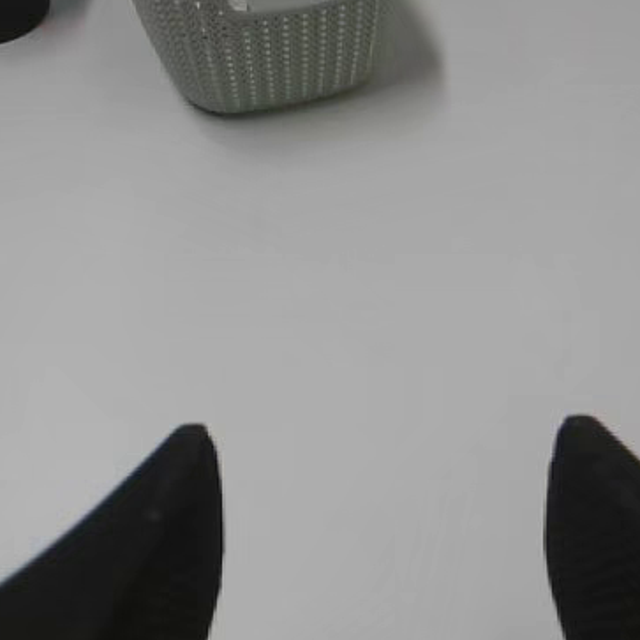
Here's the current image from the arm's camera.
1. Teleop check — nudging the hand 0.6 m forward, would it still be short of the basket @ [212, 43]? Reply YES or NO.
NO.
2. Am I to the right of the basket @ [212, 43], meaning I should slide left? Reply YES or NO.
YES.
